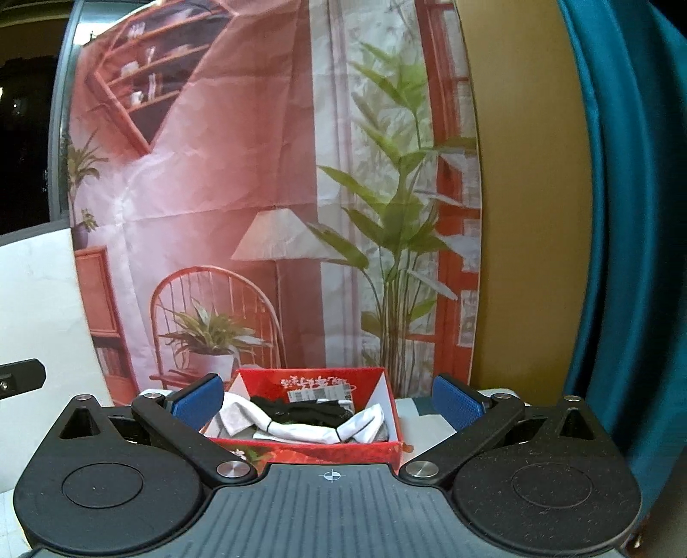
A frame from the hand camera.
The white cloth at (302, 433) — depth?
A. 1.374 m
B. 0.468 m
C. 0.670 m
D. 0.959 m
B.
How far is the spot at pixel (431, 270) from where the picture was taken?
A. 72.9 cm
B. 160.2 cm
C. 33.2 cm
A.
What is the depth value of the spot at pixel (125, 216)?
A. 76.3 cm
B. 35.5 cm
A.
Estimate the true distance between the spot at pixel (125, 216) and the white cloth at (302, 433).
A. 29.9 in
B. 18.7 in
A.
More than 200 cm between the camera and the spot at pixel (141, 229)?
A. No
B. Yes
A.
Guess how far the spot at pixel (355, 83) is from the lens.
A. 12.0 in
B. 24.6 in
B.
